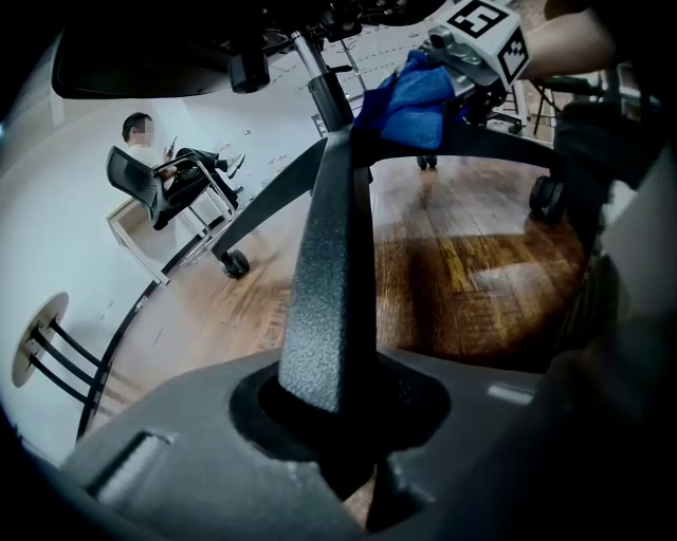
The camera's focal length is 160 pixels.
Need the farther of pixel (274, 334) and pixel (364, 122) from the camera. It would be pixel (274, 334).
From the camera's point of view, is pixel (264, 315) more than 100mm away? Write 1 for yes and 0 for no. 1
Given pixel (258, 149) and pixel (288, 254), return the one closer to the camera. Pretty sure it's pixel (288, 254).
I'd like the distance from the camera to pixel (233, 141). Maybe 2097mm.
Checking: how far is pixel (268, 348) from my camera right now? Roughly 183mm.
